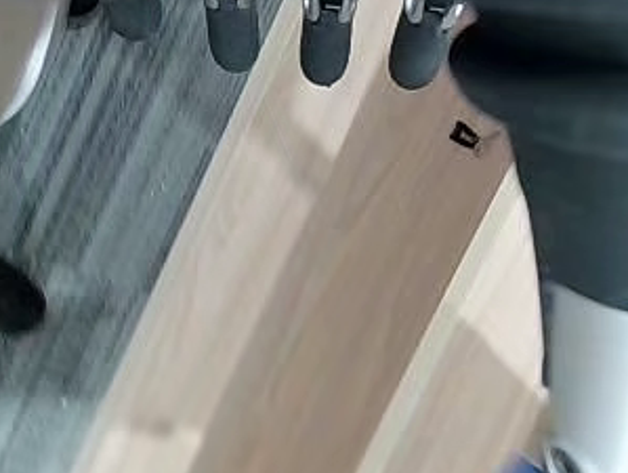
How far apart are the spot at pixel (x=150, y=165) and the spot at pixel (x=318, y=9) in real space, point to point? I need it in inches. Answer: Close to 22.6 in.
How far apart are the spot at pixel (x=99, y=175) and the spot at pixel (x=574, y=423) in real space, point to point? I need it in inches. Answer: Close to 26.7 in.
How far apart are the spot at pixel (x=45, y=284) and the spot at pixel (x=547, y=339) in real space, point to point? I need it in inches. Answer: Close to 27.7 in.
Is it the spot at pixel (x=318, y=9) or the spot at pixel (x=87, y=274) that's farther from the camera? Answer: The spot at pixel (x=87, y=274) is farther.
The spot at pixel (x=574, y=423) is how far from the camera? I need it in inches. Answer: The depth is 2.8 in.
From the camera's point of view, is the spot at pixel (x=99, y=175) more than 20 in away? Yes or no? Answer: Yes.
